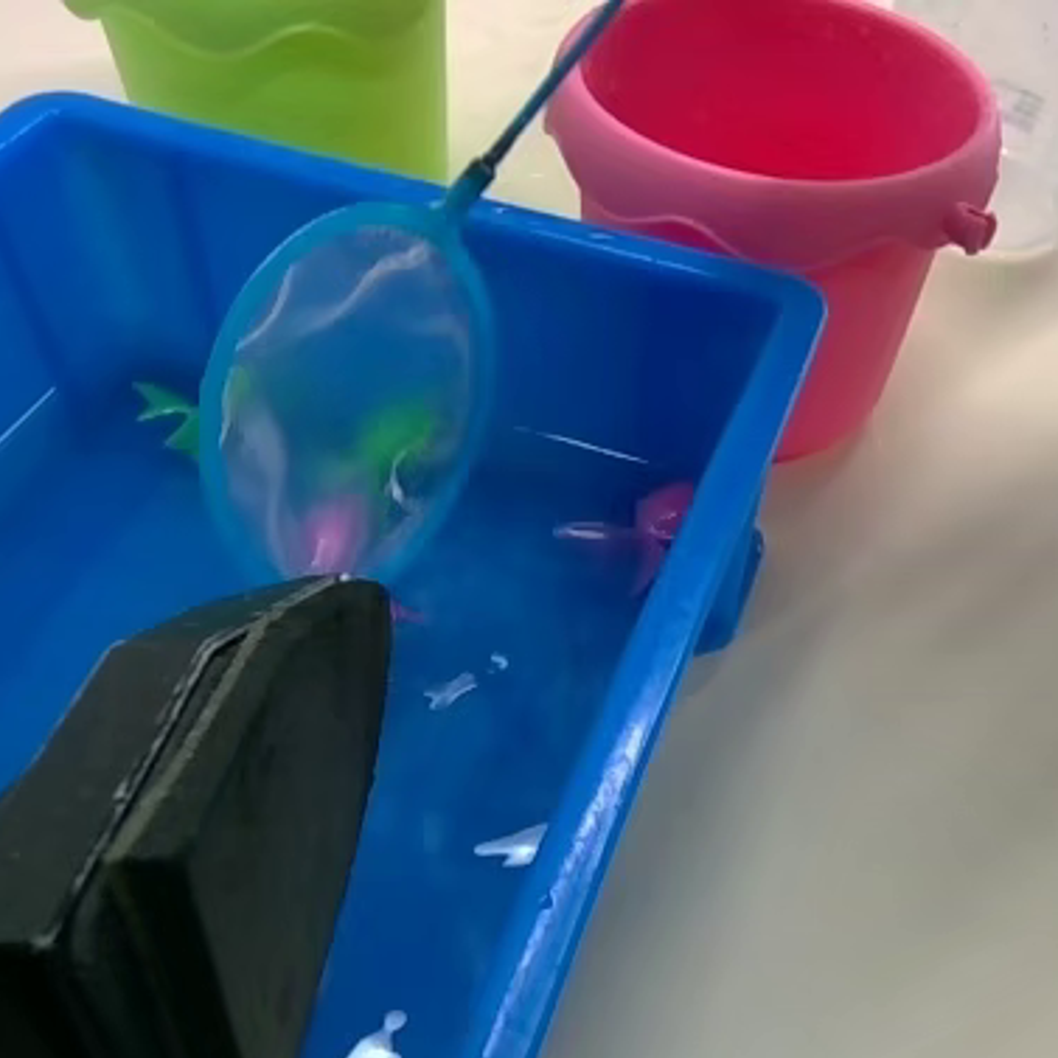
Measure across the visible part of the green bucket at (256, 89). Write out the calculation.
Real span ≈ 9.5 cm
Edges: (127, 89), (444, 89)
Apparent span = 444 − 127 = 317 px
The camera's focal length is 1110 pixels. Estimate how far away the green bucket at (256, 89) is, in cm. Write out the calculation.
Distance from the camera = focal length × real span ÷ apparent span = 1110 × 9.5 ÷ 317 = 33.3 cm
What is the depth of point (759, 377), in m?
0.233
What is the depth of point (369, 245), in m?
0.197
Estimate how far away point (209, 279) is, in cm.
28.2
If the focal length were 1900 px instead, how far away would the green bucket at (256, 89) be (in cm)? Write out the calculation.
Distance from the camera = focal length × real span ÷ apparent span = 1900 × 9.5 ÷ 317 = 56.9 cm
